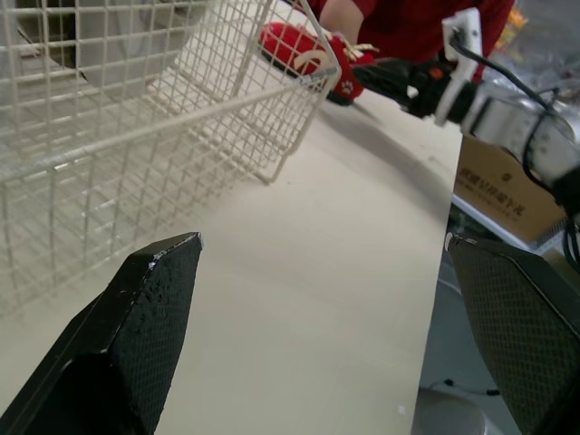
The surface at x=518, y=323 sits 0.070 m from the camera.
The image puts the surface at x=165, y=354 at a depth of 0.075 m.
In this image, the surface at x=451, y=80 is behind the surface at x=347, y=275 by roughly 0.116 m.
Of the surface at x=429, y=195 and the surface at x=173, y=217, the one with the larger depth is the surface at x=429, y=195.
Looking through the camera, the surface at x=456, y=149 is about 0.530 m away.
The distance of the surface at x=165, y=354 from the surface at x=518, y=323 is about 0.072 m.
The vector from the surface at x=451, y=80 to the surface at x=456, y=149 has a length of 0.180 m.
